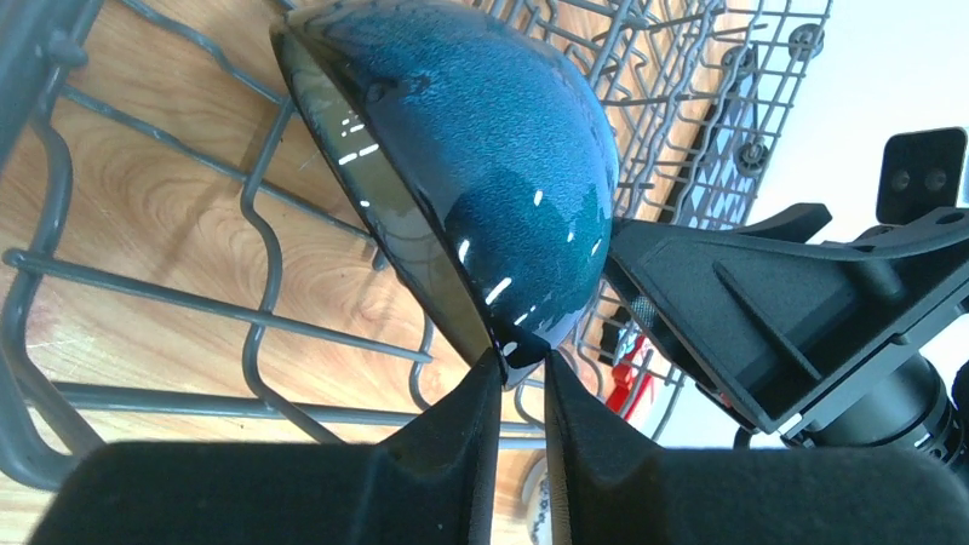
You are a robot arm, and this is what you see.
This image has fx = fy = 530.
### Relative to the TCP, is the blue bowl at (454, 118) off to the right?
no

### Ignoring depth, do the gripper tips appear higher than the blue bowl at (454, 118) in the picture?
no

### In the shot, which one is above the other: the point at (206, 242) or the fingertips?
the point at (206, 242)

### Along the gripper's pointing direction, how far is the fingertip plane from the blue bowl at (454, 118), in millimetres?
about 14 mm

